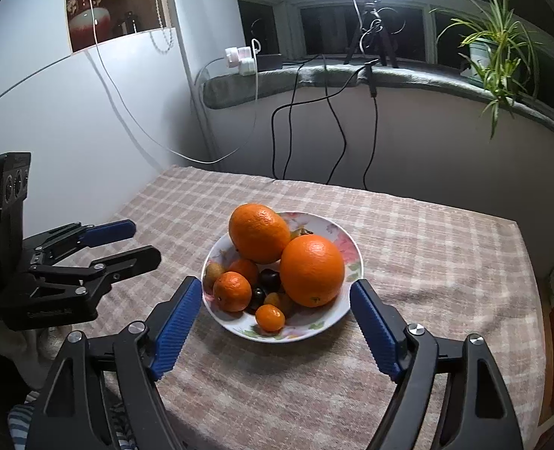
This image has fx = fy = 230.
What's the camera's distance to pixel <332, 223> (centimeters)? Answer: Roughly 28.5 cm from the viewpoint.
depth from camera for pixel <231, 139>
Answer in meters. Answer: I'd estimate 0.621 m.
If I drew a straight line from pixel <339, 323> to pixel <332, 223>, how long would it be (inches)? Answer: Approximately 4.8 in.
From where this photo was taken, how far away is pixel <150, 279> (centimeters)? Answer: Depth: 29.6 cm.
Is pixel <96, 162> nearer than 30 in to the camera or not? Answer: Yes
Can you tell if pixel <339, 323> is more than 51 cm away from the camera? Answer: No
